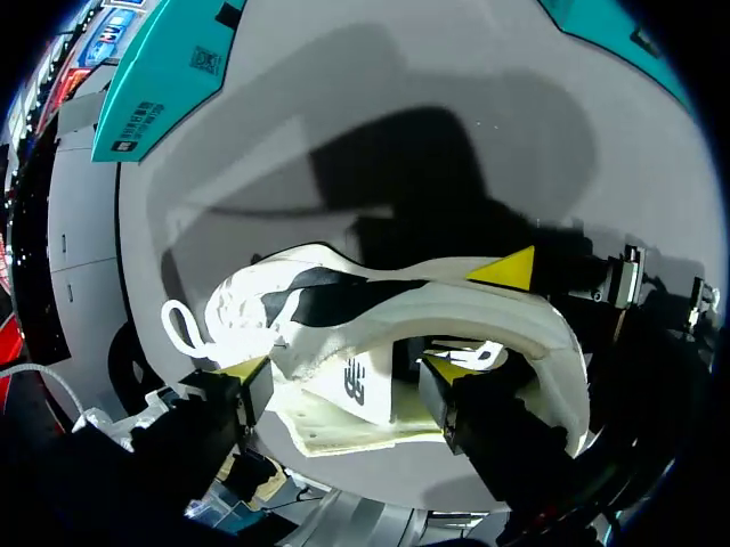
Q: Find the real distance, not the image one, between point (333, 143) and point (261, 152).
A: Roughly 8.1 centimetres.
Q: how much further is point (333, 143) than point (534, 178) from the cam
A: Roughly 5.1 centimetres.
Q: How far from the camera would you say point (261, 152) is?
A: Roughly 20.4 centimetres.
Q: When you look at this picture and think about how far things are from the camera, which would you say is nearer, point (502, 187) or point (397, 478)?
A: Point (502, 187).
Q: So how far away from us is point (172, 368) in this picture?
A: Roughly 43.3 centimetres.
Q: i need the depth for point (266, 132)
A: Roughly 19.8 centimetres.
